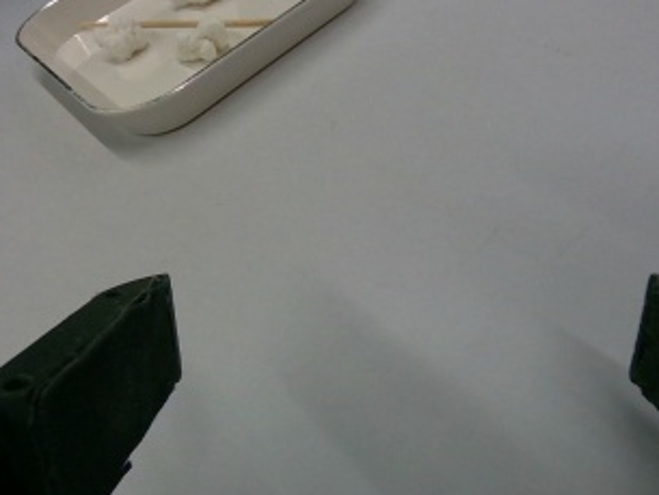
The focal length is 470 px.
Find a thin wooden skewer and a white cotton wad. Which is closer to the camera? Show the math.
Thin wooden skewer: pixel (152, 24), depth ≈ 25.5 cm
White cotton wad: pixel (119, 37), depth ≈ 22.8 cm
Compare the depths: 22.8 < 25.5
Answer: white cotton wad
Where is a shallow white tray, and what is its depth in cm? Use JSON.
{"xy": [117, 94], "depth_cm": 22.0}
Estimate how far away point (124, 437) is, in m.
0.071
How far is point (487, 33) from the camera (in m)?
0.191
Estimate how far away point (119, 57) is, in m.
0.231
